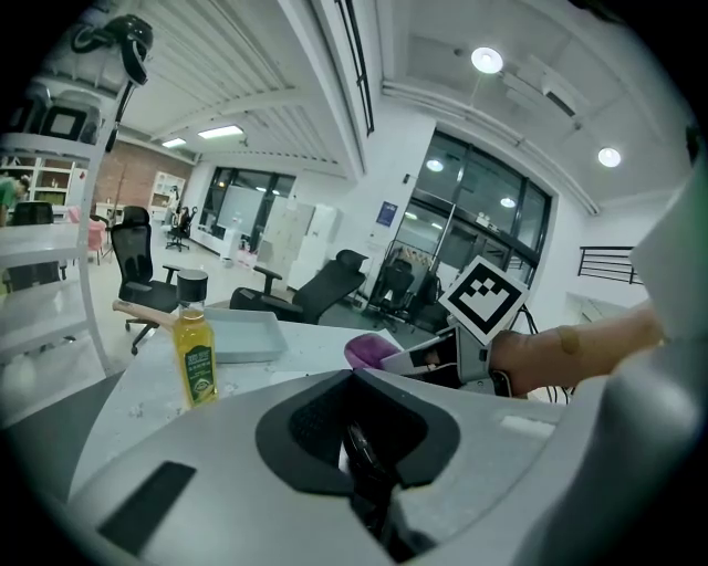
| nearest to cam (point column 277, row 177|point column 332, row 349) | Point column 332, row 349. |
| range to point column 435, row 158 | 9.7 ft. |
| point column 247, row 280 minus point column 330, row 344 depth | 8.3 ft. |
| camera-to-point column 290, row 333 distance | 1.5 ft. |
